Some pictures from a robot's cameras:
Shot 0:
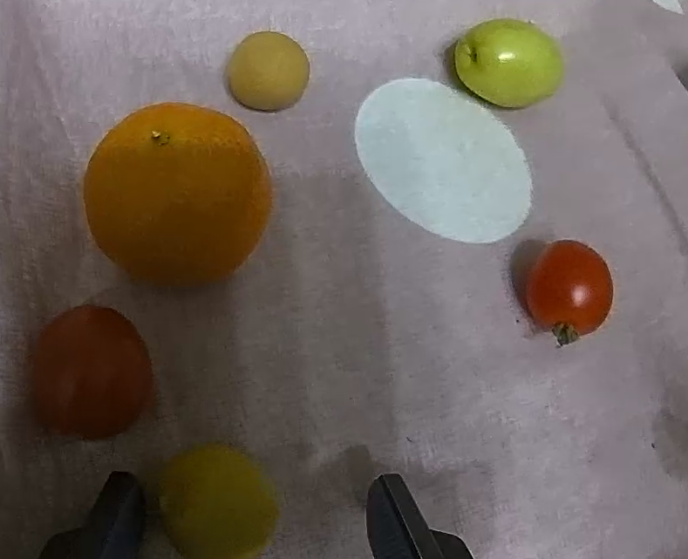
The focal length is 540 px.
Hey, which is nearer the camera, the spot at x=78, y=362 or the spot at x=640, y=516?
the spot at x=78, y=362
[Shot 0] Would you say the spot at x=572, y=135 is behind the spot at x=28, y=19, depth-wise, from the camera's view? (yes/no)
yes
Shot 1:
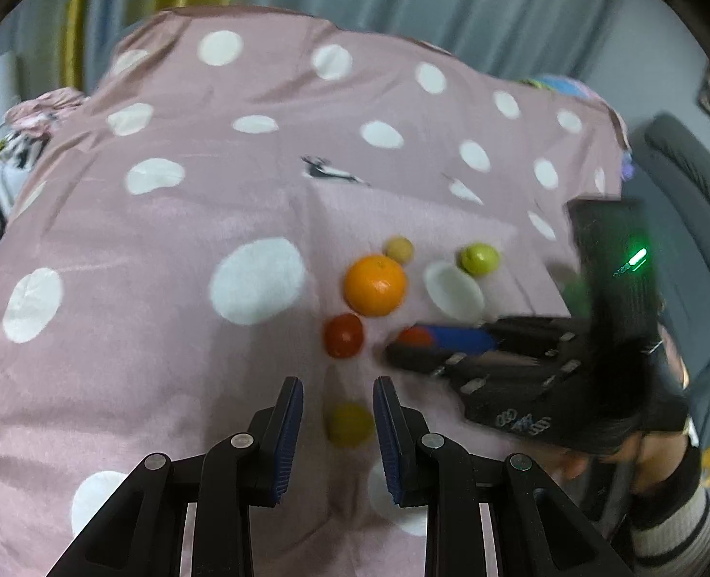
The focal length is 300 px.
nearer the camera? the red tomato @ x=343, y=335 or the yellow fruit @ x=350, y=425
the yellow fruit
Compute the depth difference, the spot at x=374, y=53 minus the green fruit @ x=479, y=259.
13.4 cm
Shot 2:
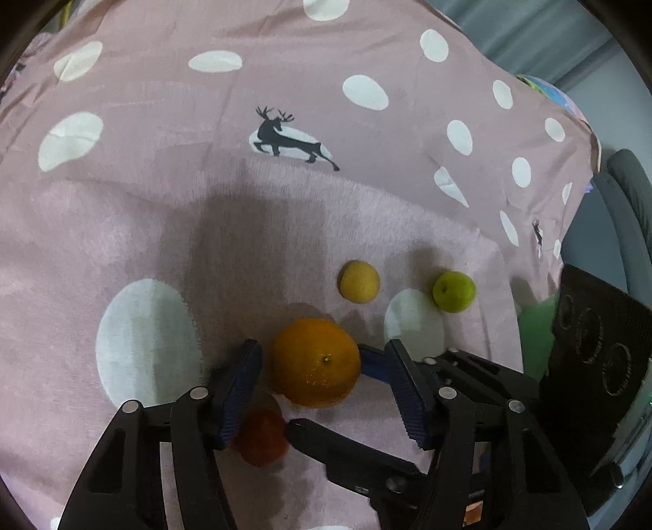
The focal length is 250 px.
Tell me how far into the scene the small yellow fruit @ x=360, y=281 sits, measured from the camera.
15.4 cm
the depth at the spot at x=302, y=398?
10.6 cm
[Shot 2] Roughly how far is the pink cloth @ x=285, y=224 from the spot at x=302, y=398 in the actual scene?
9.9 cm
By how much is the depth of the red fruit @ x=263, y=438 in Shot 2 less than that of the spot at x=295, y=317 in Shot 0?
4.6 cm
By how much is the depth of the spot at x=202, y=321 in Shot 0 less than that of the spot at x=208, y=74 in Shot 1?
20.6 cm
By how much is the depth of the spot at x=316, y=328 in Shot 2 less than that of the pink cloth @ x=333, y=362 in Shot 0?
2.5 cm
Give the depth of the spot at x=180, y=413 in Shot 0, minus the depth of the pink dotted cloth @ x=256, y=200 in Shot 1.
-13.3 cm
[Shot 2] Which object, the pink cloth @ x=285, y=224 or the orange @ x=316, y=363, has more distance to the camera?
the pink cloth
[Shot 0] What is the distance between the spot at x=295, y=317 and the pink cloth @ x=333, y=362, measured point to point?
1.6 cm
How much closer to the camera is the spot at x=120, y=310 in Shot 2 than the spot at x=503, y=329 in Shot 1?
8.2 cm
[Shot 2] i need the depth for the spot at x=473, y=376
12.6 cm
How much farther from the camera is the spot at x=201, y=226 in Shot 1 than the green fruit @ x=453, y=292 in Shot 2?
3.9 cm
